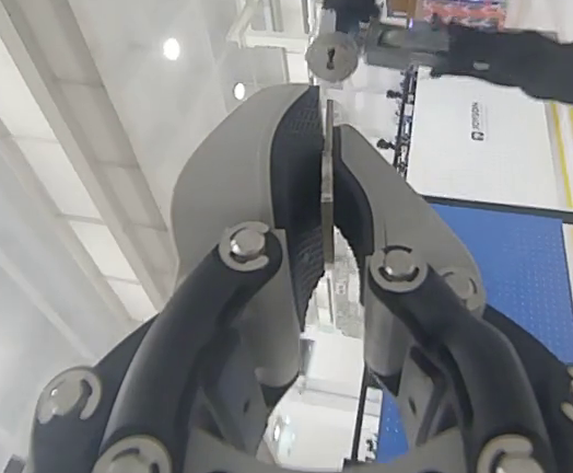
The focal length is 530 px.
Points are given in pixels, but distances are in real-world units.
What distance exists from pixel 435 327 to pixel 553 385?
0.02 m

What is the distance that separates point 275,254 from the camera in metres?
0.09

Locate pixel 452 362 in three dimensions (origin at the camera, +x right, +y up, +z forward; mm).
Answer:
(24, -18, 78)

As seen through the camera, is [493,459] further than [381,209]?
No

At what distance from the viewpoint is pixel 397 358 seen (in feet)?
0.30

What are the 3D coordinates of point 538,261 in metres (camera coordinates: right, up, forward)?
(1.358, -0.142, 2.801)

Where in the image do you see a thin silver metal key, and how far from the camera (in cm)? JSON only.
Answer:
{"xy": [326, 193], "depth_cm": 12.2}

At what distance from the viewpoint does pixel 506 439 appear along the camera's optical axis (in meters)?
0.07

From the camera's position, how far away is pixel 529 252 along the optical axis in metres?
2.83

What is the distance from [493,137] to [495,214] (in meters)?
0.67

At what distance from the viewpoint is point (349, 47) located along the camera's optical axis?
0.565 feet

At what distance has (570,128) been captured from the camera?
3090 millimetres

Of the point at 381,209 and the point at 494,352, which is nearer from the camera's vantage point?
the point at 494,352

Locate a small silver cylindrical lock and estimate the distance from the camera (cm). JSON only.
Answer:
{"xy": [337, 60], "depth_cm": 17.2}

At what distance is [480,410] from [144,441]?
0.04 meters

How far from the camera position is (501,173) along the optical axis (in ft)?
10.47

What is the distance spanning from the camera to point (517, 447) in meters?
0.07

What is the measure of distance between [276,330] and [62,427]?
36mm
